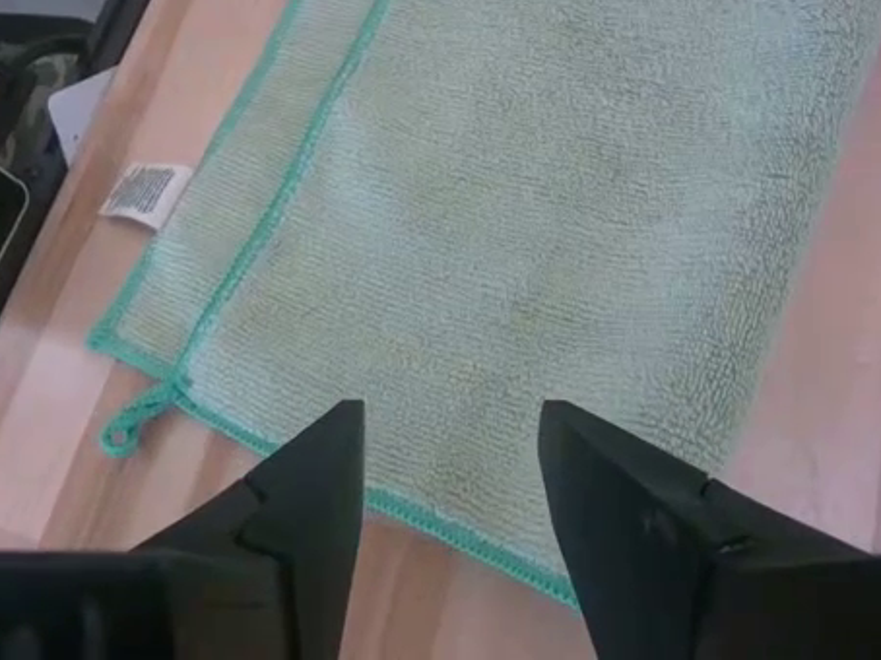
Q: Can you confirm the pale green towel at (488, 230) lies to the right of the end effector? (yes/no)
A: Yes
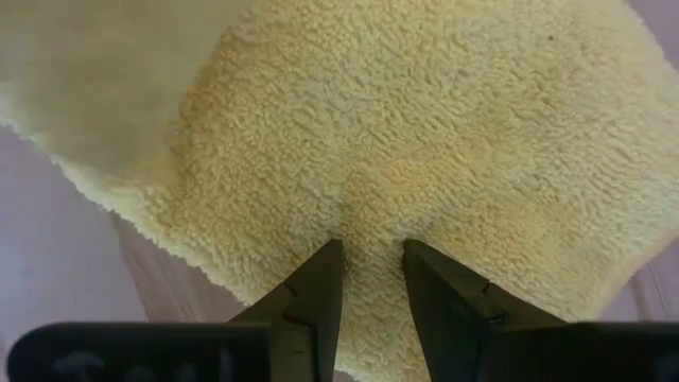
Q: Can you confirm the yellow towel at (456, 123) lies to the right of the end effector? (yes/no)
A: Yes
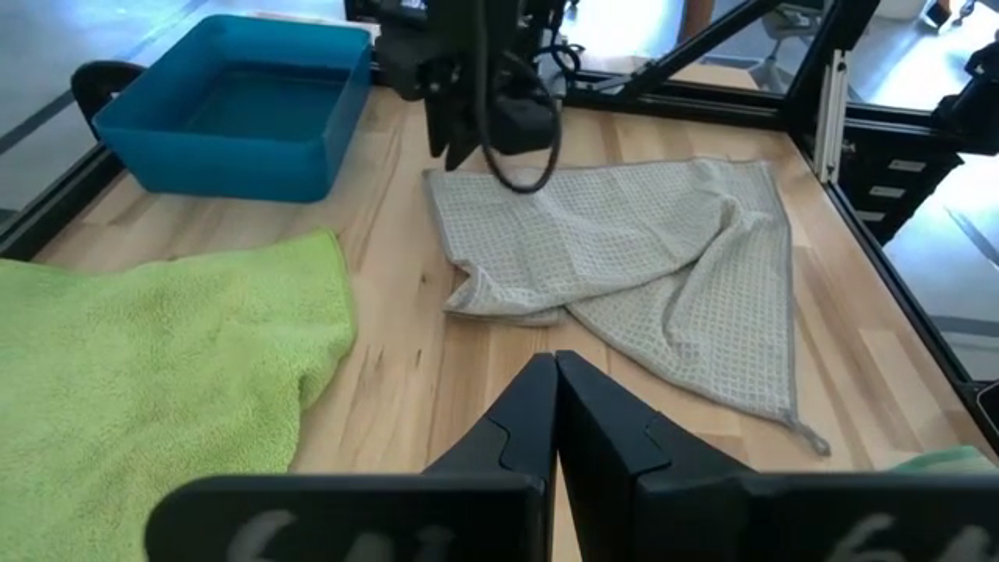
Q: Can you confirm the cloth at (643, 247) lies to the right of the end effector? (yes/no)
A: Yes
